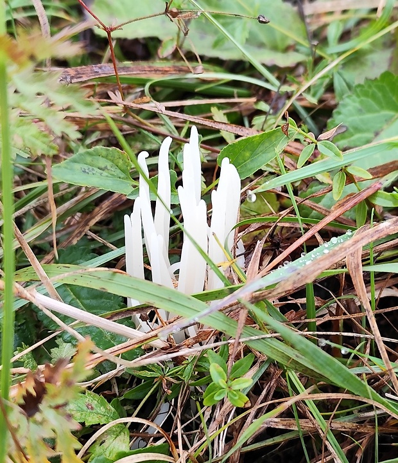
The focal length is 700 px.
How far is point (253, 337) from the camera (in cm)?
21.5
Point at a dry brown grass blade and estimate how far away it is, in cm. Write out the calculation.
Position in the image: (189, 118)
Edge pixels: (99, 98), (258, 133)
Span in pixels = √((258 - 99)² + (133 - 98)²) = 163 px
True span ≈ 6.8 cm
Depth = focal length × true span / span in pixels = 700 × 6.8 / 163 = 29.2 cm
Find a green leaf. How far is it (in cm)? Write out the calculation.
Position in the image: (336, 164)
Edge pixels: (254, 191), (397, 146)
Span in pixels = √((397 - 254)² + (191 - 146)²) = 150 px
True span ≈ 5.3 cm
Depth = focal length × true span / span in pixels = 700 × 5.3 / 150 = 24.7 cm
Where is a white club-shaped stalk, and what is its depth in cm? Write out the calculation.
Position in the image: (190, 223)
Edge pixels: (155, 325), (196, 128)
Span in pixels = √((196 - 155)² + (325 - 128)²) = 201 px
True span ≈ 6.6 cm
Depth = focal length × true span / span in pixels = 700 × 6.6 / 201 = 23.0 cm
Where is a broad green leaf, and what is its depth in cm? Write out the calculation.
Position in the image: (97, 170)
Edge pixels: (52, 167), (129, 172)
Span in pixels = √((129 - 52)² + (172 - 167)²) = 77 px
True span ≈ 2.9 cm
Depth = focal length × true span / span in pixels = 700 × 2.9 / 77 = 26.4 cm
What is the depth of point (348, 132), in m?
0.298
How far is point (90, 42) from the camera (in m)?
0.354
